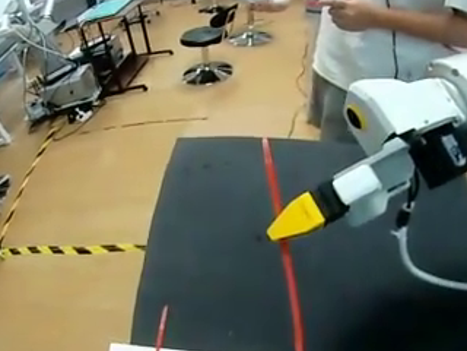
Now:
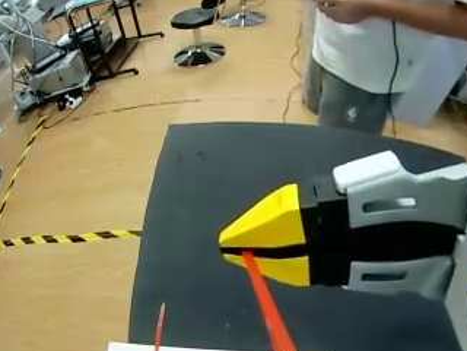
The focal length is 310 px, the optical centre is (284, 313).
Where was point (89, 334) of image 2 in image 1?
[92, 344]
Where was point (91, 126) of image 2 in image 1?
[100, 140]
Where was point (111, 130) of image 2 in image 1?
[120, 145]
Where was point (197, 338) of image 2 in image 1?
[198, 345]
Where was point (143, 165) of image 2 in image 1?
[150, 181]
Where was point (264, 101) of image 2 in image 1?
[270, 120]
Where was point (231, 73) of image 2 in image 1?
[238, 92]
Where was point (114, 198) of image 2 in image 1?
[121, 211]
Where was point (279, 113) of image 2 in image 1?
[284, 131]
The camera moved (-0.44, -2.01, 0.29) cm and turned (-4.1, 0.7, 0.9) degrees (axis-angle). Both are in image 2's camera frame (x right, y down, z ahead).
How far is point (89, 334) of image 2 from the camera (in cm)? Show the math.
In image 1: (92, 344)
Lens distortion: too large to triangulate
Depth: about 117.7 cm
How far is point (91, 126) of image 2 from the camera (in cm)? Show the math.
In image 1: (100, 140)
Lens distortion: too large to triangulate
Depth: about 139.6 cm
